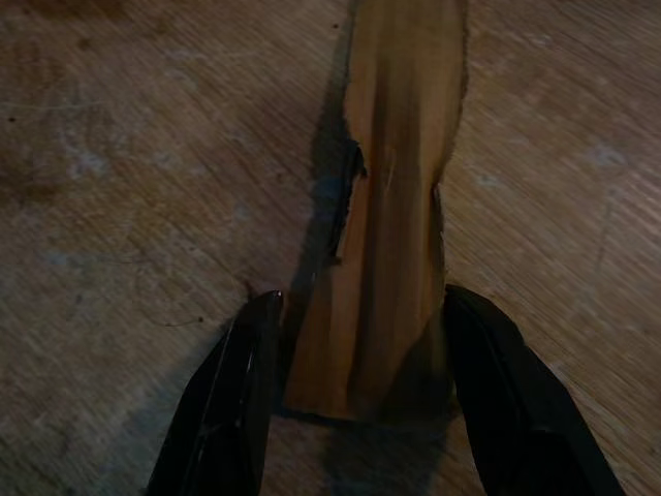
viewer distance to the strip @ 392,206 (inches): 4.2
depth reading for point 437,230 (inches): 4.2
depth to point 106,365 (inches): 4.2
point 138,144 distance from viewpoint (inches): 5.1
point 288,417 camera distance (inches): 4.0
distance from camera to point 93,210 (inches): 4.8
